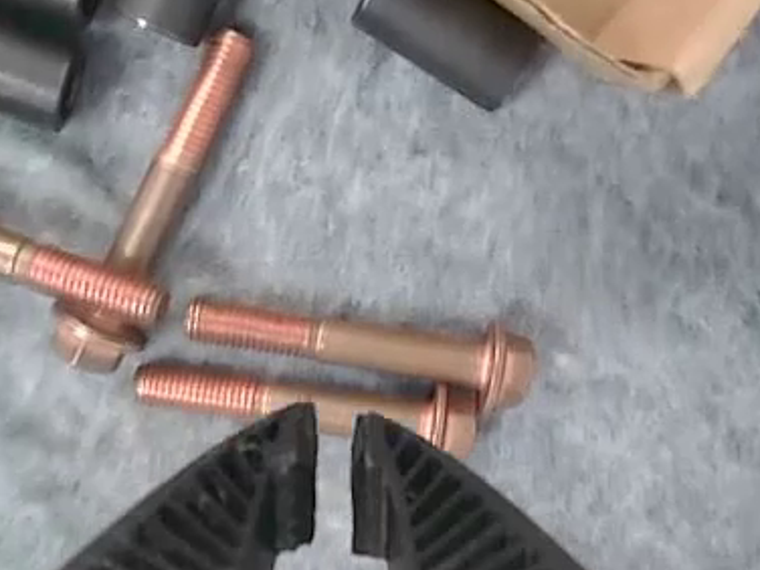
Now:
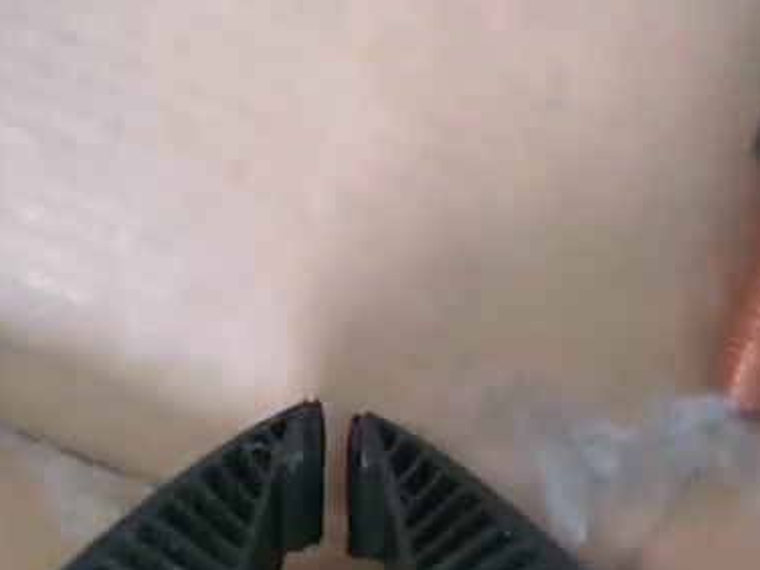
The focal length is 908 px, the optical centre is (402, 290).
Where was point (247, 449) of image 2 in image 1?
on the gripper
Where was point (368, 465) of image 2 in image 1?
on the gripper
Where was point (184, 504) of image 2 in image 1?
on the gripper
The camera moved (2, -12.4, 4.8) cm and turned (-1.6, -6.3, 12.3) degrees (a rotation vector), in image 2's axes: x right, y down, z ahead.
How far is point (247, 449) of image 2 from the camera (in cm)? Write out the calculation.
In image 1: it moves with the camera, so can't triangulate
Estimated depth ≈ 11.7 cm
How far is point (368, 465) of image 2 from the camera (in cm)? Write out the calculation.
In image 1: it moves with the camera, so can't triangulate
Estimated depth ≈ 11.7 cm
